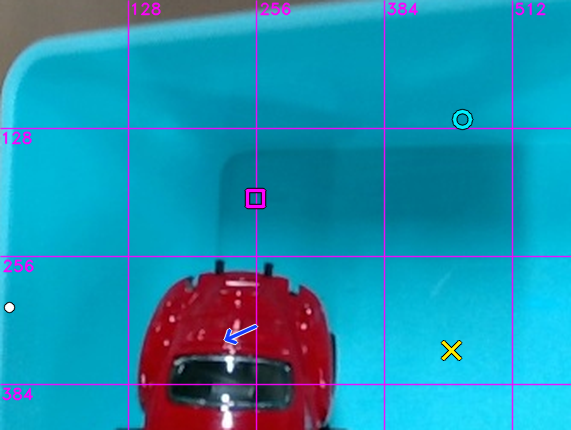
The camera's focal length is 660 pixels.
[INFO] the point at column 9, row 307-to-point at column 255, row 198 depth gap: 0.092 metres
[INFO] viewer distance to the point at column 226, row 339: 0.145 metres
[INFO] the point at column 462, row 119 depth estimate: 0.207 metres
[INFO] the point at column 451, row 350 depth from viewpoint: 0.228 metres
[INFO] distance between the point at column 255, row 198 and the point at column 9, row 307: 0.113 metres
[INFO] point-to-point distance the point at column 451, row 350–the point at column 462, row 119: 0.079 metres
